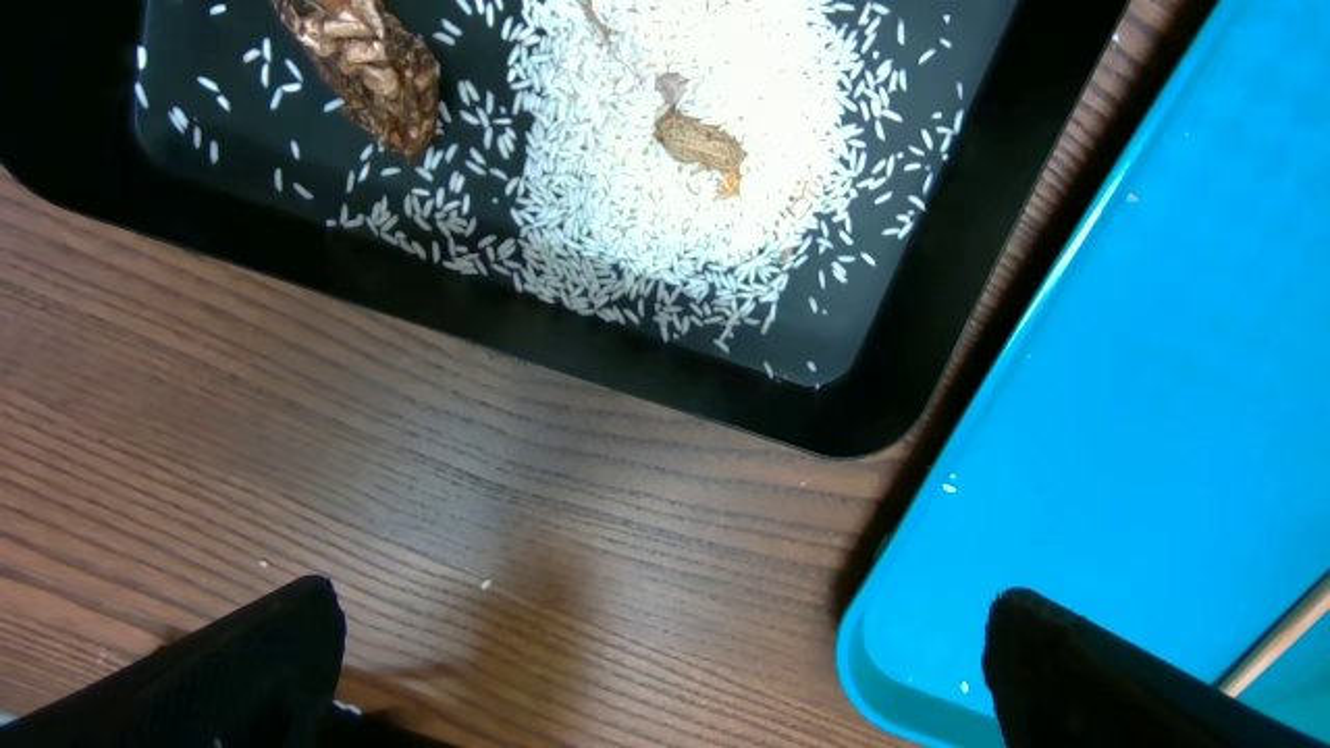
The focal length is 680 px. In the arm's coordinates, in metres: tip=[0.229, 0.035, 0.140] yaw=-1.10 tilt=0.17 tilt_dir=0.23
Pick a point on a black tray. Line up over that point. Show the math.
Black tray: at (75, 148)
Going straight down, the gripper lands at: (648, 369)
Offset right in the image: about -0.162 m
Offset up in the image: about 0.065 m
Image right, in the arm's axes = (cos(yaw), sin(yaw)) = (cos(-1.10), sin(-1.10)) = (0.454, -0.891)
Image up, in the arm's axes = (-sin(yaw), cos(yaw)) = (0.891, 0.454)
Move = offset right * image right + offset up * image up = -0.162 * (0.454, -0.891) + 0.065 * (0.891, 0.454) = (-0.016, 0.174) m
Target = tip + move = (0.229, 0.035) + (-0.016, 0.174) = (0.213, 0.209) m
Distance to move = sqrt((-0.016)^2 + 0.174^2) = 0.175 m
Lined up already (within 0.02 m)? 0.175 >= 0.02, so no
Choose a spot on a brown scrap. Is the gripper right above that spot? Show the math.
Brown scrap: at (699, 144)
Going straight down, the gripper lands at: (648, 369)
Offset right in the image: about 0.016 m
Offset up in the image: about 0.069 m
Image right, in the arm's axes = (cos(yaw), sin(yaw)) = (cos(-1.10), sin(-1.10)) = (0.454, -0.891)
Image up, in the arm's axes = (-sin(yaw), cos(yaw)) = (0.891, 0.454)
Move = offset right * image right + offset up * image up = 0.016 * (0.454, -0.891) + 0.069 * (0.891, 0.454) = (0.069, 0.017) m
Target = tip + move = (0.229, 0.035) + (0.069, 0.017) = (0.298, 0.052) m
Distance to move = sqrt(0.069^2 + 0.017^2) = 0.071 m
Lined up (within 0.02 m)? 0.071 >= 0.02, so no
